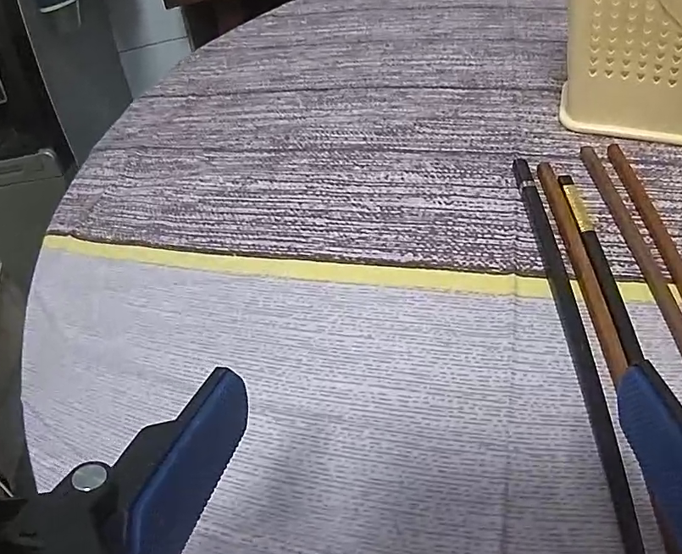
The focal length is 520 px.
**Estimate the distance between the camera and the point at (263, 163). In mm, please.**
approx. 292 millimetres

**Which one is closer up, the point at (265, 107) or the point at (30, 392)?**
the point at (30, 392)

**Compute the norm of the vector from the point at (265, 107) to the point at (246, 315). In mm, please.**
approx. 184 millimetres

**Identify whichever of the point at (297, 176) and the point at (618, 36) lies farther from the camera.**
the point at (297, 176)

**Estimate the camera's range to the point at (296, 284). In mm, please.**
approx. 225 millimetres

**Give the depth of the point at (246, 315) relative to the camera. In mm, please.**
approx. 217 millimetres

